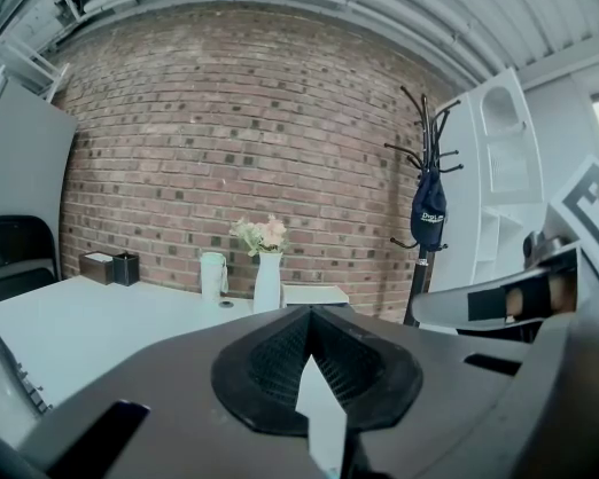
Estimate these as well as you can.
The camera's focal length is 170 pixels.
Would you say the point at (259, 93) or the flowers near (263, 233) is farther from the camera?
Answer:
point at (259, 93)
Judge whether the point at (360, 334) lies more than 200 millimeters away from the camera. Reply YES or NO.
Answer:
NO
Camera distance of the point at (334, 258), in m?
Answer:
0.777
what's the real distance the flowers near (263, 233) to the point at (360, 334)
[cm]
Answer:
48.5
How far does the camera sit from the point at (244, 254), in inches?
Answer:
27.7
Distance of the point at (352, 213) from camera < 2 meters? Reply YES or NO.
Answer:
YES
